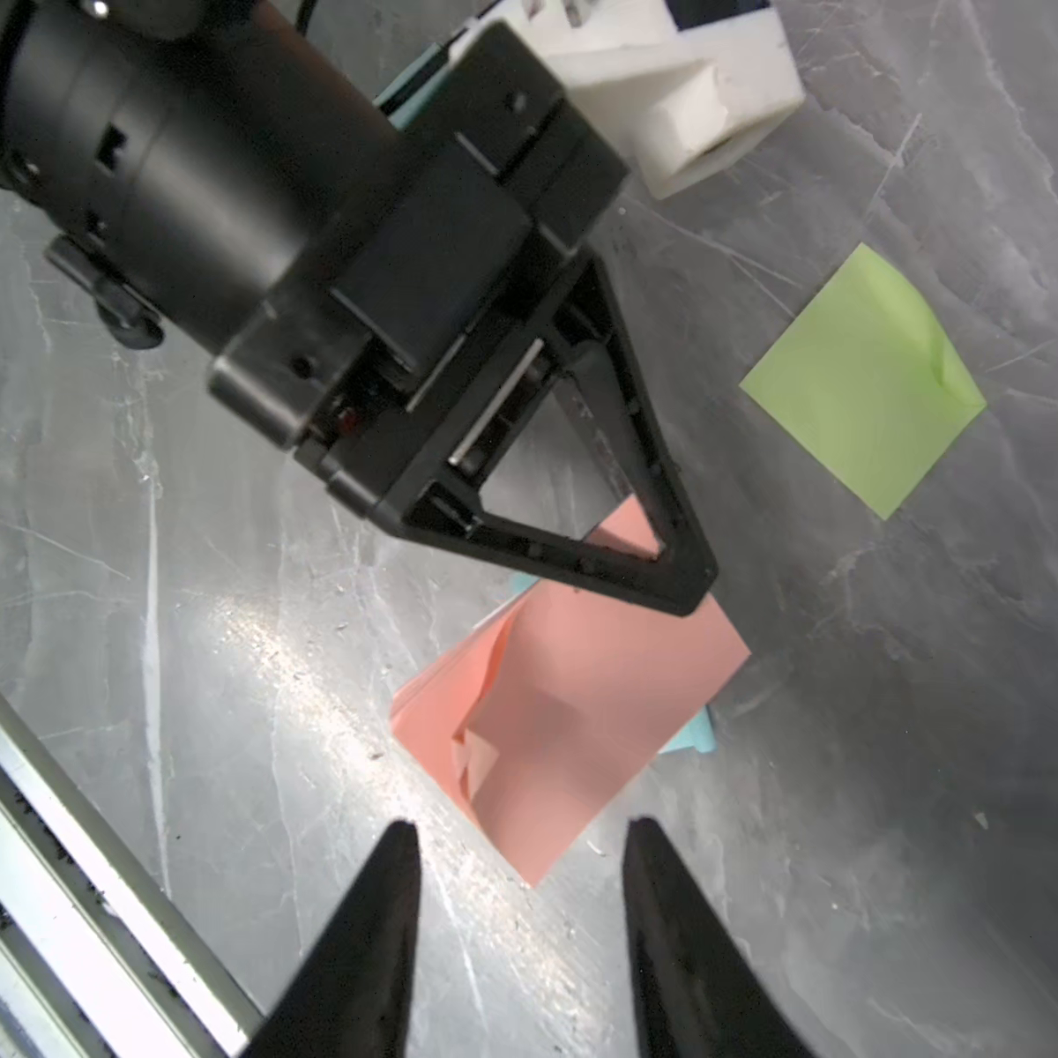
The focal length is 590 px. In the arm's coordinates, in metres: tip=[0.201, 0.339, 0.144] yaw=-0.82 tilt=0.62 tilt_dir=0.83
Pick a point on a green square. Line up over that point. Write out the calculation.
Green square: at (862, 380)
Spot straight below the gripper: (518, 783)
Gap right in the picture ≈ 0.130 m
Gap up in the picture ≈ 0.121 m
Picture right, in the arm's axes = (cos(yaw), sin(yaw)) = (cos(-0.82), sin(-0.82)) = (0.682, -0.731)
Picture up, in the arm's axes = (-sin(yaw), cos(yaw)) = (0.731, 0.682)
Move = gap right × picture right + gap up × picture up = 0.130 × (0.682, -0.731) + 0.121 × (0.731, 0.682) = (0.177, -0.013) m
New position = tip + move = (0.201, 0.339) + (0.177, -0.013) = (0.378, 0.326) m
Length of the move = √(0.177² + (-0.013)²) = 0.177 m
Lined up already (within 0.02 m)? 0.177 ≥ 0.02, so no
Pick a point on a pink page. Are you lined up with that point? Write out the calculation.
Pink page: at (545, 711)
Spot straight below the gripper: (518, 783)
Gap right in the picture ≈ 0.006 m
Gap up in the picture ≈ 0.015 m
Picture right, in the arm's axes = (cos(yaw), sin(yaw)) = (cos(-0.82), sin(-0.82)) = (0.682, -0.731)
Picture up, in the arm's axes = (-sin(yaw), cos(yaw)) = (0.731, 0.682)
Move = gap right × picture right + gap up × picture up = 0.006 × (0.682, -0.731) + 0.015 × (0.731, 0.682) = (0.015, 0.006) m
New position = tip + move = (0.201, 0.339) + (0.015, 0.006) = (0.216, 0.345) m
Length of the move = √(0.015² + 0.006²) = 0.016 m
Lined up (within 0.02 m)? 0.016 < 0.02, so yes
